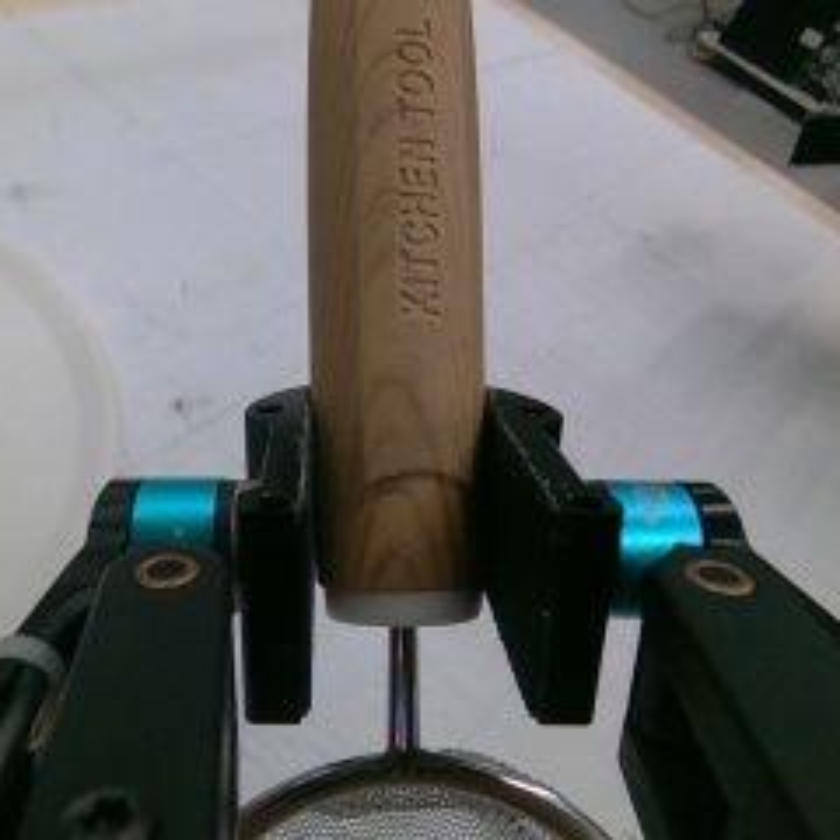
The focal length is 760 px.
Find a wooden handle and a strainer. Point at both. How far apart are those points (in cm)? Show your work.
Wooden handle: pixel (390, 148), depth ≈ 8.5 cm
Strainer: pixel (411, 792), depth ≈ 8.6 cm
Offset across the image ≈ 7.3 cm
Depth offset = 8.6 - 8.5 = 0.1 cm
Total distance = √(offset across the image² + depth offset²) = √(7.3² + 0.1²) = 7.3 cm
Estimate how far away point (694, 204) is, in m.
0.496
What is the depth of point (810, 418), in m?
0.375
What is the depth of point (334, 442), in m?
0.084
